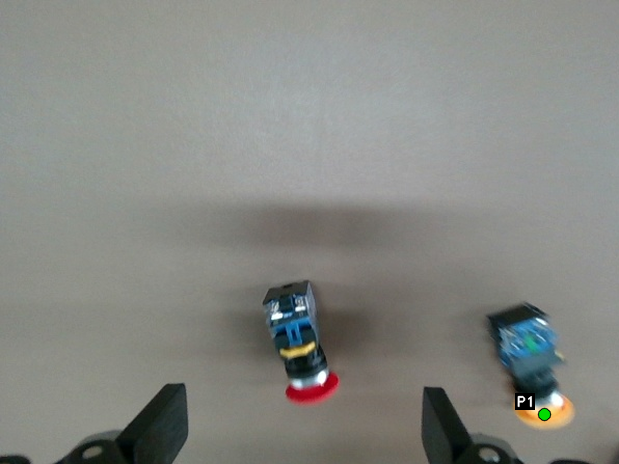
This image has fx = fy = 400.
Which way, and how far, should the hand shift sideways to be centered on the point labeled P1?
right 159 millimeters
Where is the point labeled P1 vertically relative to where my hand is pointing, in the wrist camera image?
down 69 millimeters
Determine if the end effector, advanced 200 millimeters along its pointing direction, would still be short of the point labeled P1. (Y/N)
N
